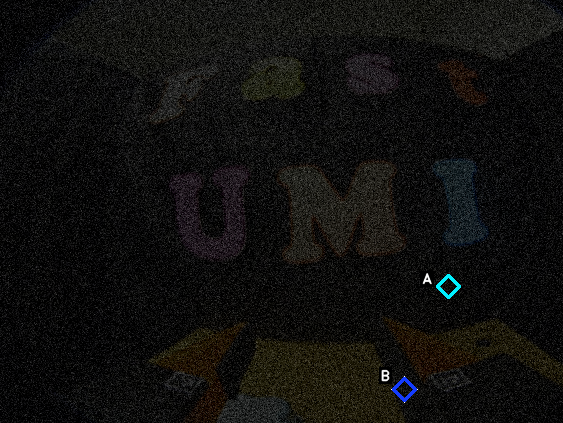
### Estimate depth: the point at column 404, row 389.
~2.6 inches.

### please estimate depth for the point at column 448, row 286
~21.3 inches.

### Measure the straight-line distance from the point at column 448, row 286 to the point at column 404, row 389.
~26.1 inches.

